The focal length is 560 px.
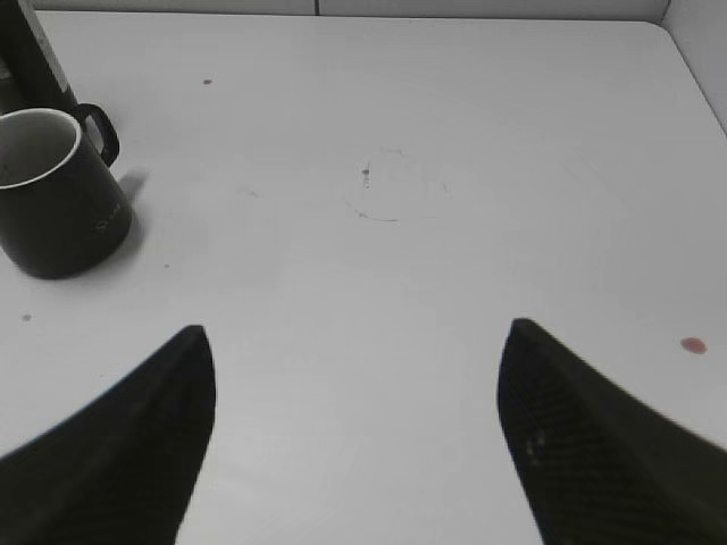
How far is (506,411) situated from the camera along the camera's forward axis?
118 mm

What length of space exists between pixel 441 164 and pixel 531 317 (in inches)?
6.34

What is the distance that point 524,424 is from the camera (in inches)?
4.27

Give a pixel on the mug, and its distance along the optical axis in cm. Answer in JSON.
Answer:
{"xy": [55, 193], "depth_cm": 34.9}

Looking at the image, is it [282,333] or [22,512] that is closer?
[22,512]

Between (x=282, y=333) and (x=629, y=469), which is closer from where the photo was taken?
(x=629, y=469)

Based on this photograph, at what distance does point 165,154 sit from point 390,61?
0.244 metres

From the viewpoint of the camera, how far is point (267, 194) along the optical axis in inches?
18.00

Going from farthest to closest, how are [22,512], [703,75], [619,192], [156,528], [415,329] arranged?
1. [703,75]
2. [619,192]
3. [415,329]
4. [156,528]
5. [22,512]

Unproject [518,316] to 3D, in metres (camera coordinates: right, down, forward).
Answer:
(0.104, 0.044, 0.380)

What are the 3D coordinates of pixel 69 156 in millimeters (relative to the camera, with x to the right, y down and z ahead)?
(-184, -60, 349)

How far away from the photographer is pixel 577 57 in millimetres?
572

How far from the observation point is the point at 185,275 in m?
0.406

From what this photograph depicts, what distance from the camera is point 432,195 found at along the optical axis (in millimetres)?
453

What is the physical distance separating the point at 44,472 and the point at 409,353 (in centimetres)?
30.5

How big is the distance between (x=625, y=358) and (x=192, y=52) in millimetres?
501

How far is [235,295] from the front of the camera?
394 millimetres

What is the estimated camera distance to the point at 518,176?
1.526 feet
